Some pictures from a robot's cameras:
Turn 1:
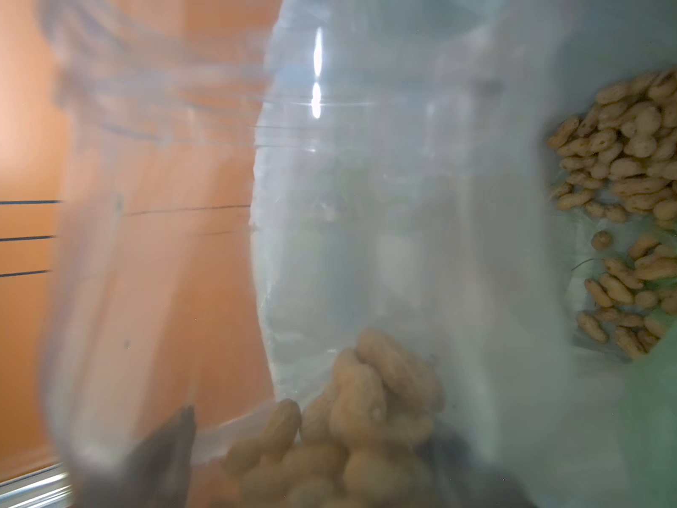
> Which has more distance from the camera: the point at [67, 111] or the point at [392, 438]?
the point at [67, 111]
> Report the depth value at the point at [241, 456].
6.6 cm
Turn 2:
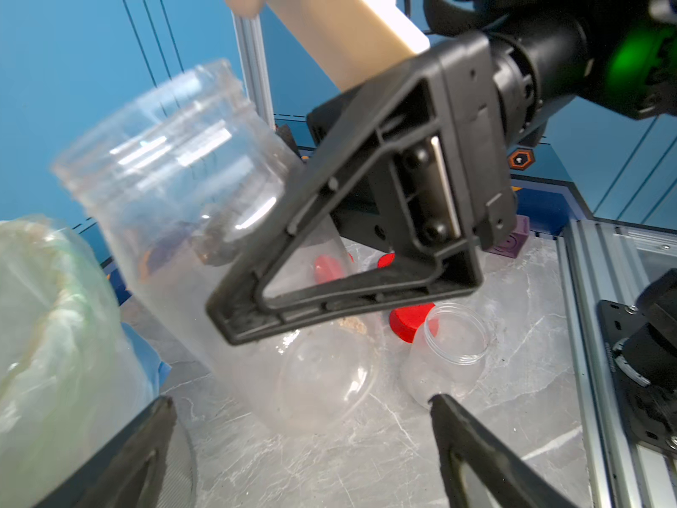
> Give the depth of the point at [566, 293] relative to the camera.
51.9 cm
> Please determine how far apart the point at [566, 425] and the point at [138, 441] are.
47.0 cm
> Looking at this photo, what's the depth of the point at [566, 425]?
37.9 cm
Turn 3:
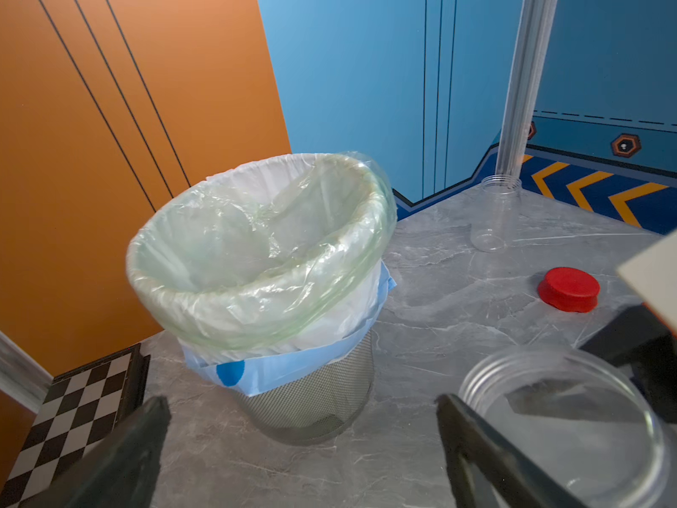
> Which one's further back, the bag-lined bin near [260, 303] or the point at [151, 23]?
the point at [151, 23]
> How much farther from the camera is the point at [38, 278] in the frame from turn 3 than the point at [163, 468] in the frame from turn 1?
36.9 cm
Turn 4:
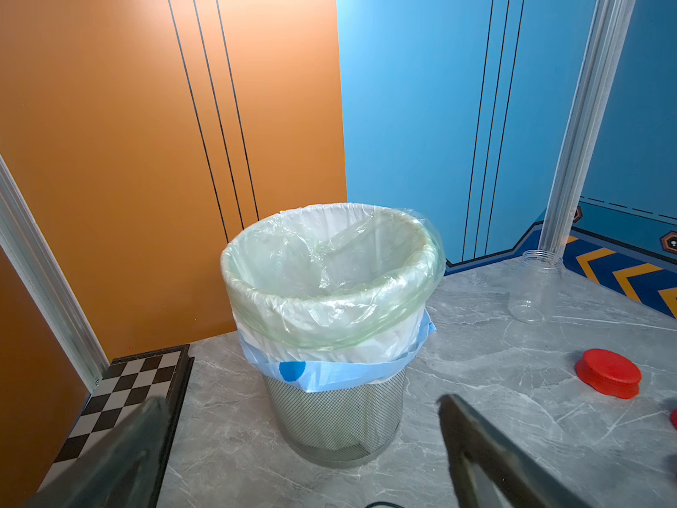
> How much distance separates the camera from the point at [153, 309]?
58.8 cm
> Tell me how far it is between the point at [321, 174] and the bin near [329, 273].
21.7 cm
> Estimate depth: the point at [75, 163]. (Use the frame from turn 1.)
23.7 cm
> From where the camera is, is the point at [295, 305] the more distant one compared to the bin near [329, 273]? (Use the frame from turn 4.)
no
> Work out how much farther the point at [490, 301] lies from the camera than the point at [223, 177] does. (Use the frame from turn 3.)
14.6 cm
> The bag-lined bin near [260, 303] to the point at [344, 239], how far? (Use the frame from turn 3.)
7.5 cm
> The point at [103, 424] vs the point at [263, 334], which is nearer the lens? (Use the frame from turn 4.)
the point at [263, 334]
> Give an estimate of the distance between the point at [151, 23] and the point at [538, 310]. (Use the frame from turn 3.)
71.0 cm
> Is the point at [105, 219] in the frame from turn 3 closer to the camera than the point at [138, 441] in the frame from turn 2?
no
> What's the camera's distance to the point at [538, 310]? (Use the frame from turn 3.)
49.6 cm
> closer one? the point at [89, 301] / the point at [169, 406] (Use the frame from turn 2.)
the point at [169, 406]
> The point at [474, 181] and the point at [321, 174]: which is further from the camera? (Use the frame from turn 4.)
the point at [474, 181]
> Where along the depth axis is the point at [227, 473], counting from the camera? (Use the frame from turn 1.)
6.1 cm
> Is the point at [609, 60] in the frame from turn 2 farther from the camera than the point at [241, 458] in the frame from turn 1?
yes
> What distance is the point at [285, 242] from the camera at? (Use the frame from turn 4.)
46.1 cm
